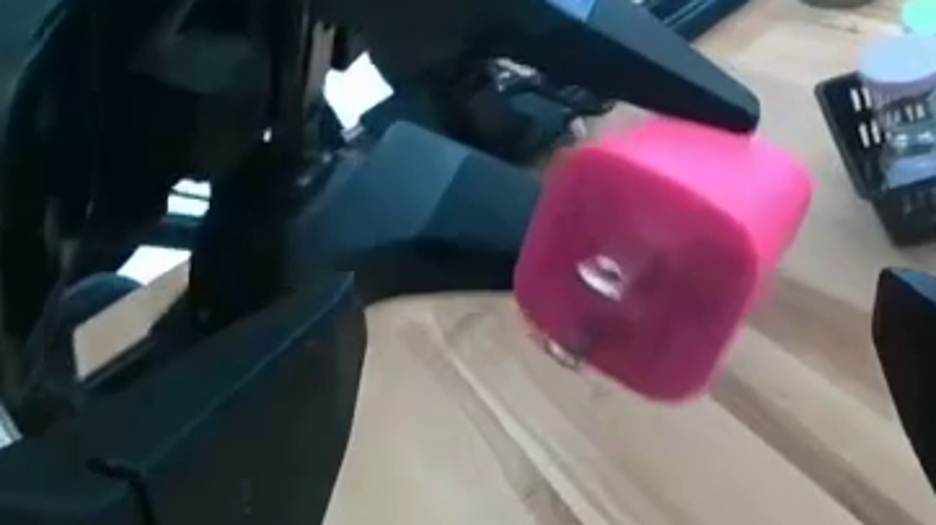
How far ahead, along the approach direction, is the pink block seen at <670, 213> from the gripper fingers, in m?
About 0.016 meters, forward only.
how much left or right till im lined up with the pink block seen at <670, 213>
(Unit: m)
0.006 meters right to line up with the pink block seen at <670, 213>.
